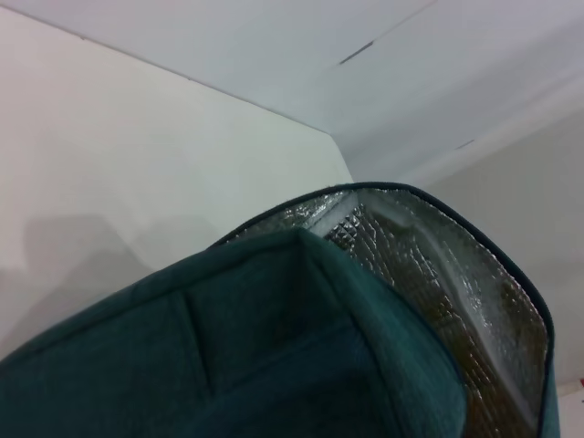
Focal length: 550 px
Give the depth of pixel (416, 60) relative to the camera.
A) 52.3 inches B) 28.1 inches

B

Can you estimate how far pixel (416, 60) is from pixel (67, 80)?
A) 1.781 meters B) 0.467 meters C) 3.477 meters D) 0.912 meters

B

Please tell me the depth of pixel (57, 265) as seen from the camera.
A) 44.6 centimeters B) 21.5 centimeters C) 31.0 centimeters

C

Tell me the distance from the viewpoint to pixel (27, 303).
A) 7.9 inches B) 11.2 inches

B

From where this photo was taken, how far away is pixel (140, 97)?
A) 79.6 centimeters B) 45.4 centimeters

B

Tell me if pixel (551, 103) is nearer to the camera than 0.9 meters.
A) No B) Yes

A

